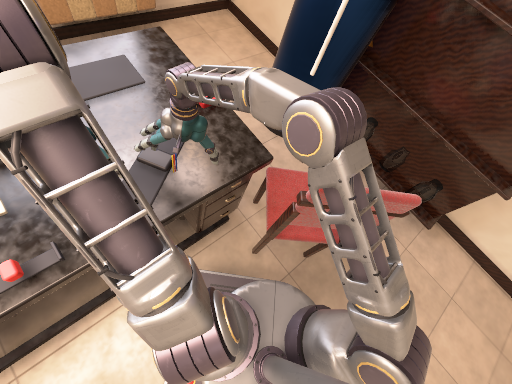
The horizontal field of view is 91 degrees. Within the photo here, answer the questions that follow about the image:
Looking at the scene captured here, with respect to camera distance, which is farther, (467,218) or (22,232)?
(467,218)

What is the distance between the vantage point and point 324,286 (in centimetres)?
185.7

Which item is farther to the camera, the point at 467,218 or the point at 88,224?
the point at 467,218

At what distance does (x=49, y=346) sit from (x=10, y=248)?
85.5 cm

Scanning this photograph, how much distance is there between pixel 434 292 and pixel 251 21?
3.33 metres

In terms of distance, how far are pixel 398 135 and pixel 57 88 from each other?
228.9cm

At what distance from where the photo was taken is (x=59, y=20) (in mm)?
2003

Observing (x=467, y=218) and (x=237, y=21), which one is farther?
(x=237, y=21)

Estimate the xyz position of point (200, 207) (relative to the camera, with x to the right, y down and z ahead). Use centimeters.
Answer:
(-29.4, 8.2, 134.0)

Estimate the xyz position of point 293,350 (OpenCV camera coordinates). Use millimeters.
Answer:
(91, 385, 613)

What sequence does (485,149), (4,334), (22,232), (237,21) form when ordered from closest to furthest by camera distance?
1. (22,232)
2. (4,334)
3. (485,149)
4. (237,21)

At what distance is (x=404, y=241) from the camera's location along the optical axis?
2.21m

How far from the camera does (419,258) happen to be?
2169 mm

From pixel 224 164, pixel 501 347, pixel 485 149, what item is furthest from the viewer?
pixel 501 347

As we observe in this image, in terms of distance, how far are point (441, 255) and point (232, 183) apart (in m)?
2.14

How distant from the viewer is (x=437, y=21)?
5.040ft

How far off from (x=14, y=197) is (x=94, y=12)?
198.9cm

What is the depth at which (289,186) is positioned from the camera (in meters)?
1.58

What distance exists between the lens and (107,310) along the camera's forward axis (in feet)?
4.85

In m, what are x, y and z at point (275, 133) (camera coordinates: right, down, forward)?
(0.185, -0.555, 2.396)

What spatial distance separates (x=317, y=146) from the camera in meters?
0.38

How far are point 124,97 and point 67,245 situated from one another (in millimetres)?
732

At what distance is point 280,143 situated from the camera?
2.37 m
